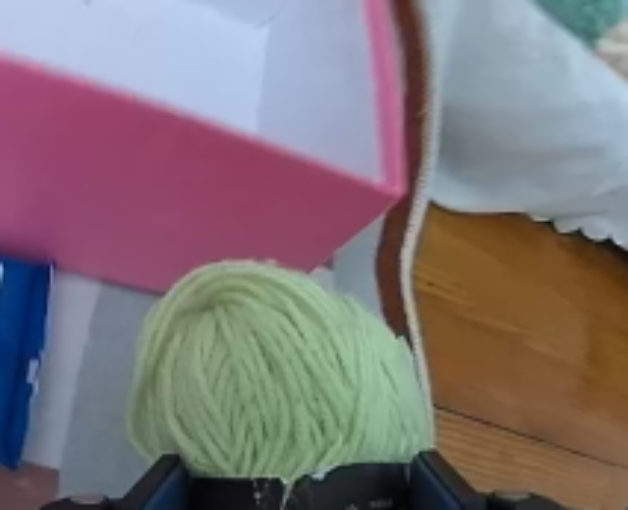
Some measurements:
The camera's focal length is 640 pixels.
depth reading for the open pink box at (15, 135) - 188mm.
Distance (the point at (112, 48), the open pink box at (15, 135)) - 160mm.
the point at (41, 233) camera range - 238mm.
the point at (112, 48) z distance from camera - 329mm.
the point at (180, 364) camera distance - 148mm.
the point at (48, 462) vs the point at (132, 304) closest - The point at (48, 462).
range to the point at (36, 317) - 229mm.
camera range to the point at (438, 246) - 426mm.
